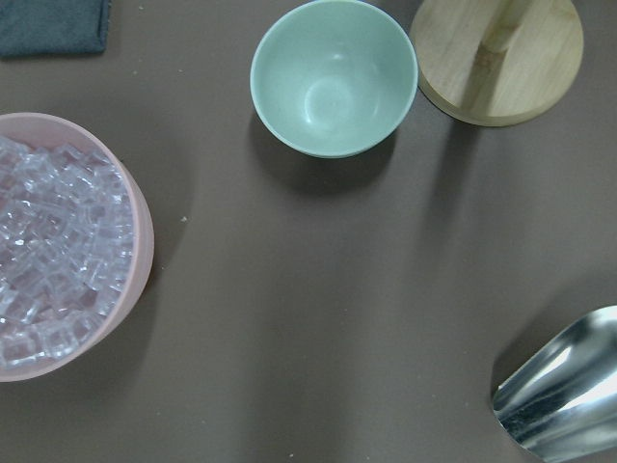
The camera is separated from the metal scoop @ [564, 395] by 14 inches.
In camera coordinates, pixel [567, 305] has a depth of 15 inches.
The camera sees pixel [564, 365] at a depth of 14 inches.
In this image, the depth of pixel [559, 68] is roughly 15 inches.
